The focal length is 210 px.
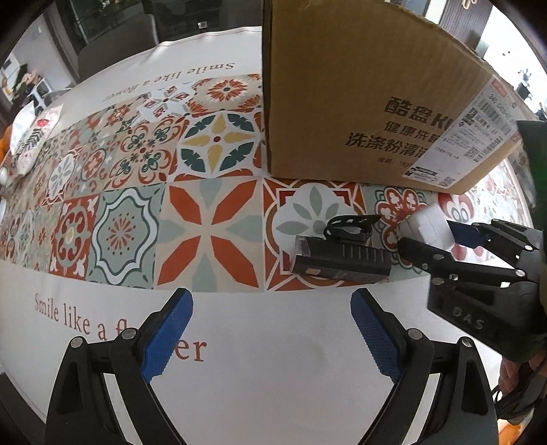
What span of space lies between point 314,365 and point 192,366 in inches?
3.65

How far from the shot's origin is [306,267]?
0.444 ft

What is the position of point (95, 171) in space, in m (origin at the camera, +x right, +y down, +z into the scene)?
(-0.229, -0.069, 0.195)

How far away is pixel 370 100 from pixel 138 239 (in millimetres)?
208

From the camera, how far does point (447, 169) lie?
0.462ft

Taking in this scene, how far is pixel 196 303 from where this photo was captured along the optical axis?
145 mm

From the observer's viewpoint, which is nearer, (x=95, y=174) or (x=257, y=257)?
(x=257, y=257)

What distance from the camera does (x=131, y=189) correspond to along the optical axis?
0.602 feet

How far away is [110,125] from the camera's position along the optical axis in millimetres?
229

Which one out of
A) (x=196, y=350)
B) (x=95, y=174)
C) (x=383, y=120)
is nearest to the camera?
(x=383, y=120)

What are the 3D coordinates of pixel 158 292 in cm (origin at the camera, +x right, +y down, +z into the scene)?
(-9.4, 5.6, 14.7)

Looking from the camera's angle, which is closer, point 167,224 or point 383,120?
point 383,120

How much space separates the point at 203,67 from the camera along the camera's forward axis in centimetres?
27.5

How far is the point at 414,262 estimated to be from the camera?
13.0cm

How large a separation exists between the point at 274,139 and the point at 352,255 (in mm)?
93

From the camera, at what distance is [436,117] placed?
94 mm

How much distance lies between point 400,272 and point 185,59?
1.575 ft

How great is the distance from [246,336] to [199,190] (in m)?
0.13

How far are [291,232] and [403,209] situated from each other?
0.377 ft

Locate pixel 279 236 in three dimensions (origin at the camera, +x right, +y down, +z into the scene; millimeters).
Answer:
(4, 11, 166)

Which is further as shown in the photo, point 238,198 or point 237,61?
point 237,61

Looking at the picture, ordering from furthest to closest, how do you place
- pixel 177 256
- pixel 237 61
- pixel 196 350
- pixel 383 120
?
pixel 237 61 > pixel 177 256 > pixel 196 350 > pixel 383 120

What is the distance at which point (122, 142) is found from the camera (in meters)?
0.21
